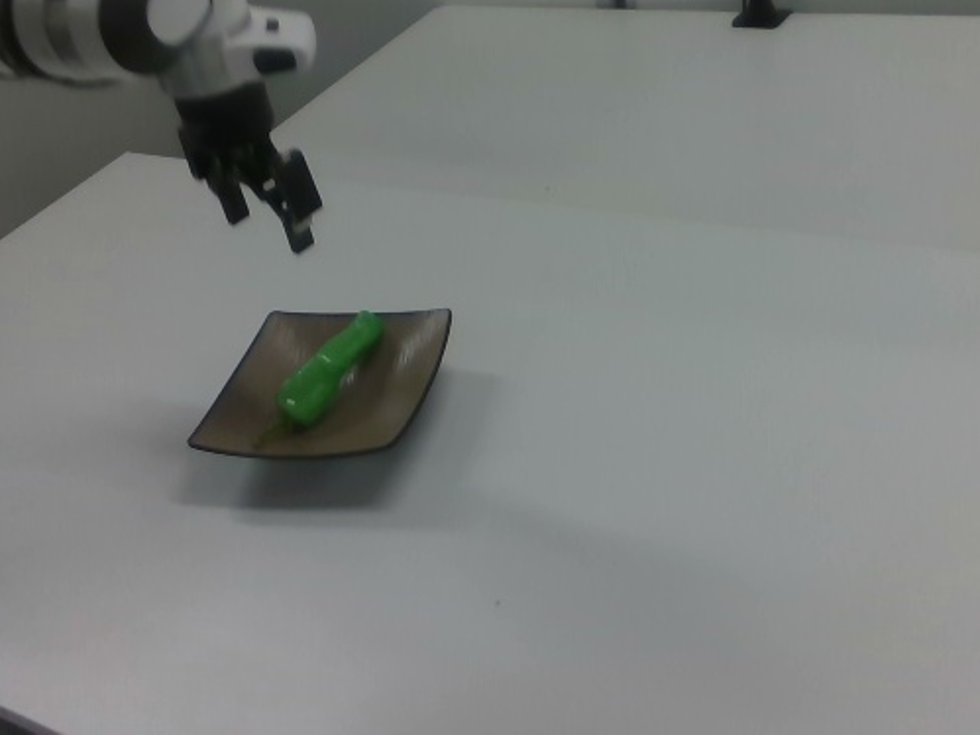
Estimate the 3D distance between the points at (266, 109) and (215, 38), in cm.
8.8
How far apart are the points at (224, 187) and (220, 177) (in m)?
0.030
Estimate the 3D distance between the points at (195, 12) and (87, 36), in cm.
8.1
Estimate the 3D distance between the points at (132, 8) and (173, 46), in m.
0.042
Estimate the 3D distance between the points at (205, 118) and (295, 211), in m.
0.105
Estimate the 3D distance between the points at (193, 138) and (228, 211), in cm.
12.1
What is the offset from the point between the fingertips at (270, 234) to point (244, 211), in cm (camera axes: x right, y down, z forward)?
-2.9, -2.2, 2.5
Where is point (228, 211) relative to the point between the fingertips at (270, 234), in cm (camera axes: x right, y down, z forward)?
-4.0, -2.2, 1.1
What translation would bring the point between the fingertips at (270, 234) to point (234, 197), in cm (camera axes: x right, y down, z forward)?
-3.5, -3.4, 1.1
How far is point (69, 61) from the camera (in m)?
0.834
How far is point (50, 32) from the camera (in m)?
0.819
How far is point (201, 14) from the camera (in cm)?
86.6
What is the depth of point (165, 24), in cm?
83.3
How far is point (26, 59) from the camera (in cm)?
84.5
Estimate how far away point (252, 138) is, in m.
0.985
